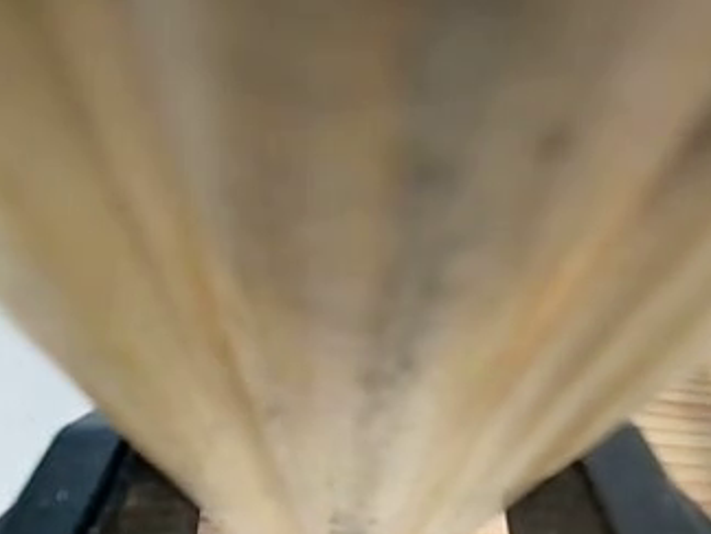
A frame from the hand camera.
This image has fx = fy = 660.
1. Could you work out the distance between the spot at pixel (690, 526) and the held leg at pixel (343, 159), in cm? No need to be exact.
about 5 centimetres
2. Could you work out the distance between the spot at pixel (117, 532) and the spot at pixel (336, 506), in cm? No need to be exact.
about 2 centimetres
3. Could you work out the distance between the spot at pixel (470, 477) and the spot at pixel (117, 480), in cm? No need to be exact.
about 4 centimetres
